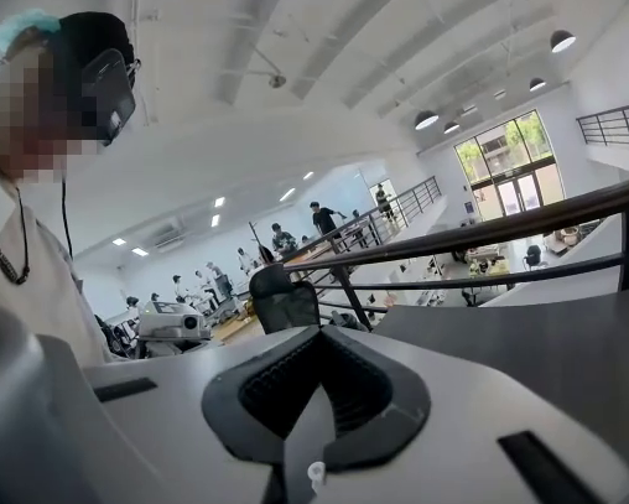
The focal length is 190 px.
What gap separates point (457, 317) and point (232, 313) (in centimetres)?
192.2

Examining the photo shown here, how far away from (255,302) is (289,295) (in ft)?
0.984

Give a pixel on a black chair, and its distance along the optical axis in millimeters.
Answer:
[284,297], 1081 millimeters

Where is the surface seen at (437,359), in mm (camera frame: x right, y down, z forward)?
(53, 48, 67)

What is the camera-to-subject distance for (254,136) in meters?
2.453

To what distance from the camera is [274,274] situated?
3.539 ft

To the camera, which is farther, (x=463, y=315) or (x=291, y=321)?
(x=291, y=321)

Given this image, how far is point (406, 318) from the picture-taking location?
684mm

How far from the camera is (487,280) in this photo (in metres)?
0.551

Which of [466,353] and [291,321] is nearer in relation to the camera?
[466,353]

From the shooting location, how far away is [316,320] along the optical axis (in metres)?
0.997

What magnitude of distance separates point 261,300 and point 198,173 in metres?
2.046

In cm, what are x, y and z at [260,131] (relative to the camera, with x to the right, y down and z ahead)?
(-83.1, -180.1, 247.9)

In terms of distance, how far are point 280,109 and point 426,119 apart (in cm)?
241.6

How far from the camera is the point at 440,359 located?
0.067 m

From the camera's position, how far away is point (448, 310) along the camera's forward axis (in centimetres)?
59.5

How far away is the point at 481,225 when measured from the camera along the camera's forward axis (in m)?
0.481

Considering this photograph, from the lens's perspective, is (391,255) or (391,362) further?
(391,255)

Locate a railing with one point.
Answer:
[520, 230]
